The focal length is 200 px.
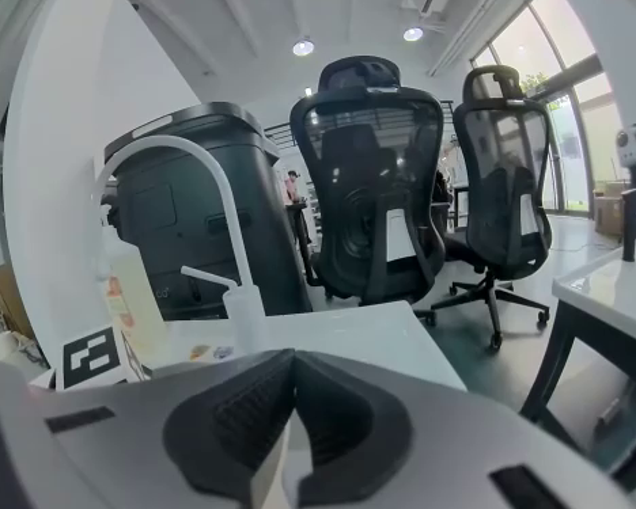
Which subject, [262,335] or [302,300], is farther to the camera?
[302,300]

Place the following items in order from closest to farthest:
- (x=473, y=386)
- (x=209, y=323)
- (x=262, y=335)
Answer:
(x=262, y=335), (x=209, y=323), (x=473, y=386)

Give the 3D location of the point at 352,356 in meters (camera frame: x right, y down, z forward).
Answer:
(0.050, 0.143, 0.272)

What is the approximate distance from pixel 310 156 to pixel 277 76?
17.622 feet

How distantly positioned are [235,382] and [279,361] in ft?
0.089

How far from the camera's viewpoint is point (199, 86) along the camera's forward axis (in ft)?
11.922

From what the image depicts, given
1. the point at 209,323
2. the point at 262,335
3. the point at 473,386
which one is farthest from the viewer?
the point at 473,386

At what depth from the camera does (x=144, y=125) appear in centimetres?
37.4

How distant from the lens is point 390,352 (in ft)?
0.852

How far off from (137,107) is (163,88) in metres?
0.581

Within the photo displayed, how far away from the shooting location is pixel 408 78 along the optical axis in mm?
4005

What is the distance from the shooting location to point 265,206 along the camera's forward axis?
21.96 inches

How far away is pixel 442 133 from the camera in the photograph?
1.949 ft

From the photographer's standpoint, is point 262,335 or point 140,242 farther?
point 140,242

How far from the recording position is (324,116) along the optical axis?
0.523m

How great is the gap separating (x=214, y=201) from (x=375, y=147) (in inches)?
19.60

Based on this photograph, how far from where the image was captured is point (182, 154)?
46.3 cm

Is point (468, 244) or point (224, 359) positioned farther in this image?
point (468, 244)

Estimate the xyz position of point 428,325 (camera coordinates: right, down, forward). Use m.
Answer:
(0.608, 0.384, 1.031)

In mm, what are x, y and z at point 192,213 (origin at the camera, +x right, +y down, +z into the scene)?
(-334, -109, 486)

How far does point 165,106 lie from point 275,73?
3742 mm

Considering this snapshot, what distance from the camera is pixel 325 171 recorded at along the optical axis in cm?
59.5

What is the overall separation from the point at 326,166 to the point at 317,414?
23.99 inches
